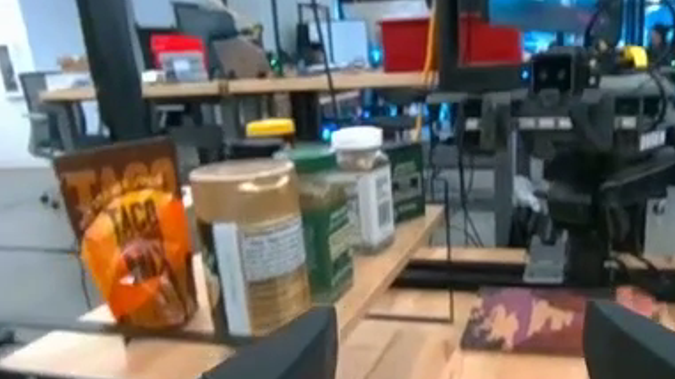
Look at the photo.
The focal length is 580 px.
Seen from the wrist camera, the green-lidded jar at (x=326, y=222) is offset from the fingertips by 72mm to the left.
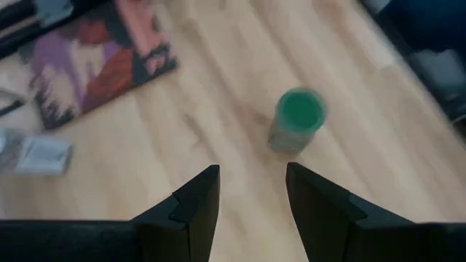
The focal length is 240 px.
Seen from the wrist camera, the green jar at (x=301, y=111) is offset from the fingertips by 50mm to the right.
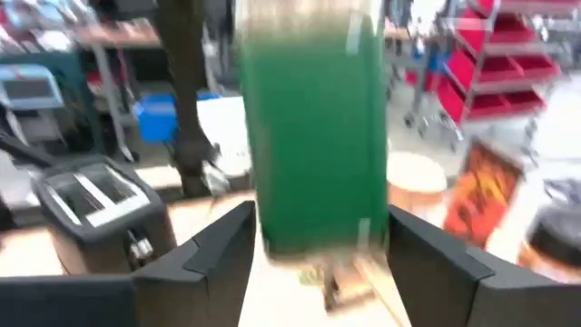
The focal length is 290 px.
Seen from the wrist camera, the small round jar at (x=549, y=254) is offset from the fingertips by 178mm to the right.
